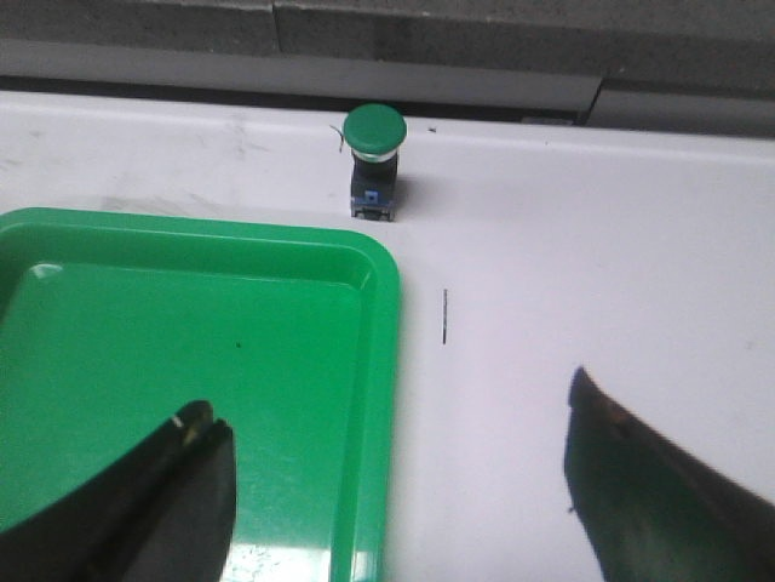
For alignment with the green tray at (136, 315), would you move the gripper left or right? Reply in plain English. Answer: Left, that's it.
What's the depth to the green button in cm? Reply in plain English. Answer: Looks like 35.2 cm.
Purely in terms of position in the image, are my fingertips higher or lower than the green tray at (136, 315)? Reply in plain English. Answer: The fingertips are lower in the image.
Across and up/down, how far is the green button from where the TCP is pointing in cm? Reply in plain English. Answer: You'd go 1.0 cm left and 3.0 cm up.
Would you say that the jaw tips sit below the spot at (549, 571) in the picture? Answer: No.
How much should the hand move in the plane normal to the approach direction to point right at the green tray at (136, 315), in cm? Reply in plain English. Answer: Move 15.6 cm left and 8.0 cm down.
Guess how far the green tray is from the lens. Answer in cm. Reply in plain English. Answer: Its depth is about 36.7 cm.
